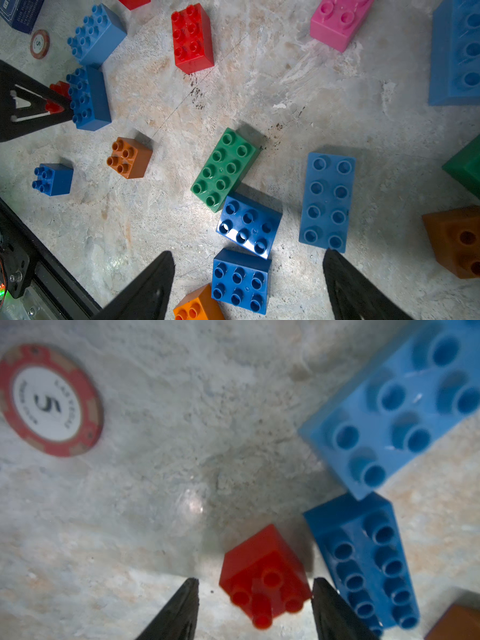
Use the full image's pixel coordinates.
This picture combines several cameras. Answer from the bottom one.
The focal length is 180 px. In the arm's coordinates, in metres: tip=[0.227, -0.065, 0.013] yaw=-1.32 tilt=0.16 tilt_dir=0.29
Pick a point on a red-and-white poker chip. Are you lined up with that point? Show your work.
Red-and-white poker chip: pixel (51, 400)
Going straight down, the gripper lands at: (255, 583)
Error right in the image ≈ -0.084 m
Error up in the image ≈ 0.084 m
Image right, in the arm's axes = (cos(yaw), sin(yaw)) = (cos(-1.32), sin(-1.32)) = (0.248, -0.969)
Image up, in the arm's axes = (-sin(yaw), cos(yaw)) = (0.969, 0.248)
Move = error right × image right + error up × image up = -0.084 × (0.248, -0.969) + 0.084 × (0.969, 0.248) = (0.061, 0.102) m
New position = tip + move = (0.227, -0.065) + (0.061, 0.102) = (0.288, 0.037) m
Length of the move = √(0.061² + 0.102²) = 0.119 m
Lined up (within 0.02 m)? 0.119 ≥ 0.02, so no
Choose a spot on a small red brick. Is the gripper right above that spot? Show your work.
Small red brick: pixel (260, 568)
Going straight down, the gripper lands at: (255, 583)
Error right in the image ≈ 0.002 m
Error up in the image ≈ 0.020 m
Image right, in the arm's axes = (cos(yaw), sin(yaw)) = (cos(-1.32), sin(-1.32)) = (0.248, -0.969)
Image up, in the arm's axes = (-sin(yaw), cos(yaw)) = (0.969, 0.248)
Move = error right × image right + error up × image up = 0.002 × (0.248, -0.969) + 0.020 × (0.969, 0.248) = (0.020, 0.003) m
New position = tip + move = (0.227, -0.065) + (0.020, 0.003) = (0.247, -0.062) m
Length of the move = √(0.020² + 0.003²) = 0.02022 m
Lined up (within 0.02 m)? 0.02022 ≥ 0.02, so no
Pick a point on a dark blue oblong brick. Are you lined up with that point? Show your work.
Dark blue oblong brick: pixel (368, 568)
Going straight down, the gripper lands at: (255, 583)
Error right in the image ≈ 0.049 m
Error up in the image ≈ 0.019 m
Image right, in the arm's axes = (cos(yaw), sin(yaw)) = (cos(-1.32), sin(-1.32)) = (0.248, -0.969)
Image up, in the arm's axes = (-sin(yaw), cos(yaw)) = (0.969, 0.248)
Move = error right × image right + error up × image up = 0.049 × (0.248, -0.969) + 0.019 × (0.969, 0.248) = (0.031, -0.043) m
New position = tip + move = (0.227, -0.065) + (0.031, -0.043) = (0.258, -0.108) m
Length of the move = √(0.031² + (-0.043)²) = 0.053 m
Lined up (within 0.02 m)? 0.053 ≥ 0.02, so no
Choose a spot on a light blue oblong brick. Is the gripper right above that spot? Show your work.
Light blue oblong brick: pixel (405, 409)
Going straight down, the gripper lands at: (255, 583)
Error right in the image ≈ 0.048 m
Error up in the image ≈ 0.080 m
Image right, in the arm's axes = (cos(yaw), sin(yaw)) = (cos(-1.32), sin(-1.32)) = (0.248, -0.969)
Image up, in the arm's axes = (-sin(yaw), cos(yaw)) = (0.969, 0.248)
Move = error right × image right + error up × image up = 0.048 × (0.248, -0.969) + 0.080 × (0.969, 0.248) = (0.089, -0.027) m
New position = tip + move = (0.227, -0.065) + (0.089, -0.027) = (0.316, -0.092) m
Length of the move = √(0.089² + (-0.027)²) = 0.093 m
Lined up (within 0.02 m)? 0.093 ≥ 0.02, so no
